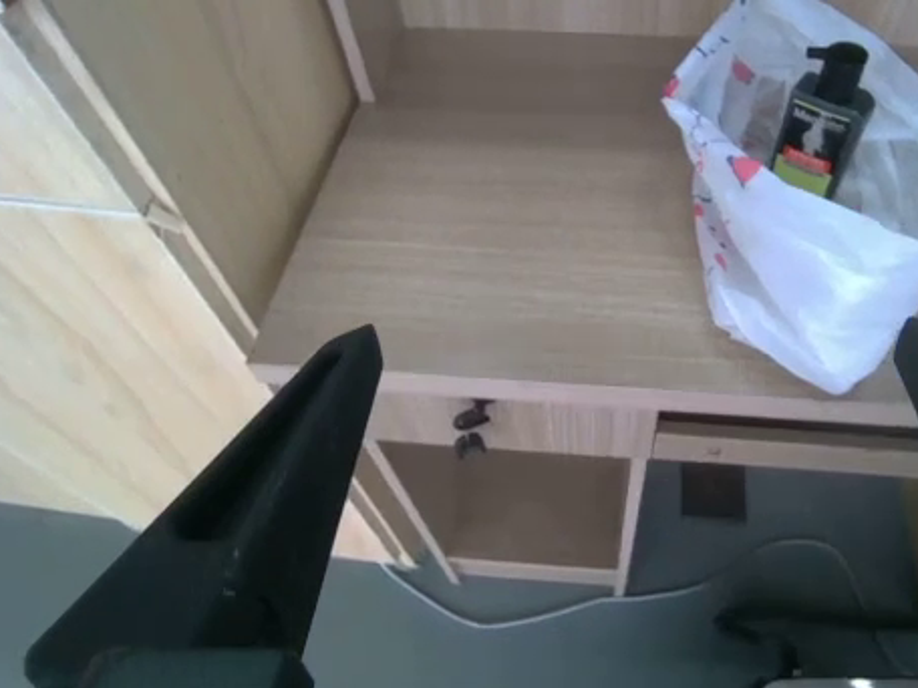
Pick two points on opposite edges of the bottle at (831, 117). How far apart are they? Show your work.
True size ≈ 6.0 cm
Edge pixels: (790, 101), (863, 130)
Size in pixels = sqrt((863 - 790)^2 + (130 - 101)^2) = 79 px
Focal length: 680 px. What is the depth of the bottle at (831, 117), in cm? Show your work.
Distance from the camera = focal length * true size / size in pixels = 680 * 6.0 / 79 = 51.6 cm
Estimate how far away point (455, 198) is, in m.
0.590
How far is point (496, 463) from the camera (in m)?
1.078
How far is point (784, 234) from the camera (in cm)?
43.6
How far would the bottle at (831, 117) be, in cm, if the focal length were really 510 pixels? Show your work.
Distance from the camera = focal length * true size / size in pixels = 510 * 6.0 / 79 = 38.7 cm
